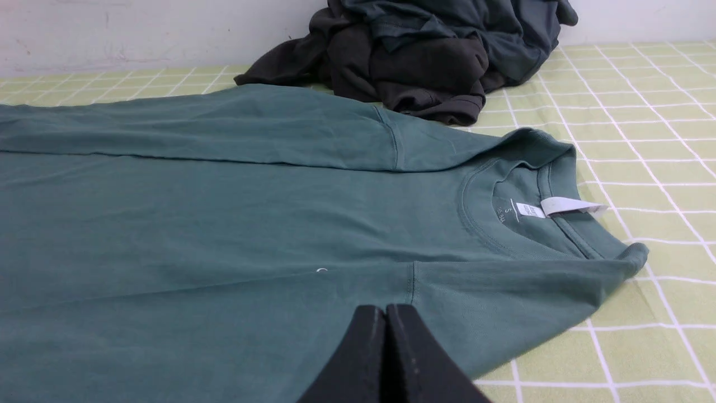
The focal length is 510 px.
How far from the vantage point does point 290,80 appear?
0.740m

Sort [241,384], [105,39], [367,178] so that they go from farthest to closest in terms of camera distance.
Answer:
[105,39]
[367,178]
[241,384]

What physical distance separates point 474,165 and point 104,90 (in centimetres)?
59.6

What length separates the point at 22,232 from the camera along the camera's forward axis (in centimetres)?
43.8

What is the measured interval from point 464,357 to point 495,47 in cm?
46.1

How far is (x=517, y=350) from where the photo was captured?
300 millimetres

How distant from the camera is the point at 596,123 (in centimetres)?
56.8

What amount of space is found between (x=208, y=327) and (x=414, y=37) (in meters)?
0.449

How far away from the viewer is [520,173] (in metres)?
0.467

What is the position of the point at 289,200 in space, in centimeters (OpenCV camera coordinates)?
(-7.0, -1.0, 44.8)

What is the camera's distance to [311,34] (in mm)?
713

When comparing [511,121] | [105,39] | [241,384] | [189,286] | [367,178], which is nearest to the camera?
[241,384]

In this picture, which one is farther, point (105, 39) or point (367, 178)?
point (105, 39)

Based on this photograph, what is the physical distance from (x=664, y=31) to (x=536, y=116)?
1.137 ft

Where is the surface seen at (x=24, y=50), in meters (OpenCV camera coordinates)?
(-0.568, -0.265, 0.836)

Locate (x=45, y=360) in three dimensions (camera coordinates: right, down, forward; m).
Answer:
(-0.207, 0.096, 0.325)

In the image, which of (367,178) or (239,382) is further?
(367,178)

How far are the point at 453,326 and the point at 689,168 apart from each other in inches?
12.53

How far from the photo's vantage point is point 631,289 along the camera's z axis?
0.354m

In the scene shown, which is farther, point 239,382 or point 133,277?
point 133,277

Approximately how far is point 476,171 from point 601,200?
0.110 meters

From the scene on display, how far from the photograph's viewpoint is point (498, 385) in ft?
0.955

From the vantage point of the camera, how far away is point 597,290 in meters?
0.337
